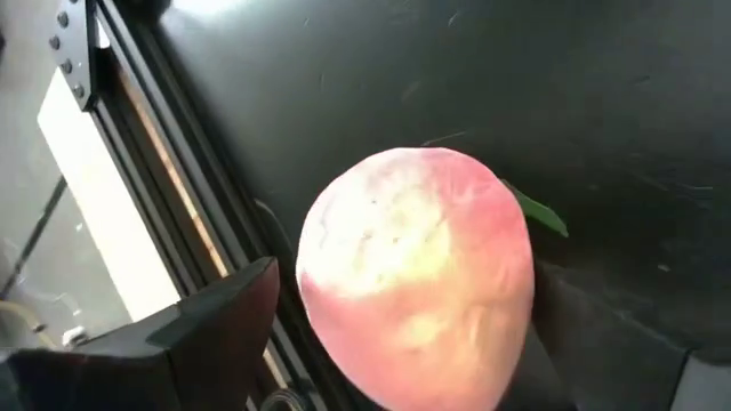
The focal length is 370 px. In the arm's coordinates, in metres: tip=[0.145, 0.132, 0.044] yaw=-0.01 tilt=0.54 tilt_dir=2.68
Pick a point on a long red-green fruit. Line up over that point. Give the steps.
Long red-green fruit: at (415, 258)
Spot straight below the gripper: (403, 273)
Error right in the picture ≈ 0.012 m
Error up in the picture ≈ 0.010 m
Picture right, in the arm's axes = (cos(yaw), sin(yaw)) = (cos(-0.01), sin(-0.01)) = (1.000, -0.010)
Picture up, in the arm's axes = (-sin(yaw), cos(yaw)) = (0.010, 1.000)
Move = error right × picture right + error up × picture up = 0.012 × (1.000, -0.010) + 0.010 × (0.010, 1.000) = (0.012, 0.010) m
Goal = tip + move = (0.145, 0.132) + (0.012, 0.010) = (0.157, 0.142) m
Length of the move = √(0.012² + 0.010²) = 0.016 m
Lined up before moving (within 0.02 m)? 0.016 < 0.02, so yes
